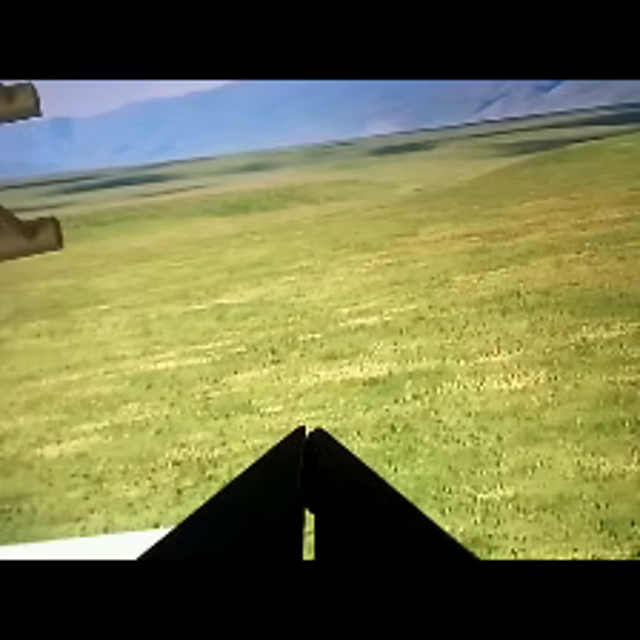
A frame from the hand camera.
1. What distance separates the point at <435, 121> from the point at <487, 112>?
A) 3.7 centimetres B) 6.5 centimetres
A)
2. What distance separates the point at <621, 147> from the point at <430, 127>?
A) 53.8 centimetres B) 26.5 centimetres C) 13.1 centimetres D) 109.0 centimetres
C)
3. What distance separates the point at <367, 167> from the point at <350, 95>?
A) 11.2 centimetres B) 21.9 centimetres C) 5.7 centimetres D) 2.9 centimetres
C)
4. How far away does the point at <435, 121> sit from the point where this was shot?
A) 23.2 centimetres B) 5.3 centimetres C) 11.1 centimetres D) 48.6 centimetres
D)
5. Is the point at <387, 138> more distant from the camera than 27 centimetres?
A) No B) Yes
B)
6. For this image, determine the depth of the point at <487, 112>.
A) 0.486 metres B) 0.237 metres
A)
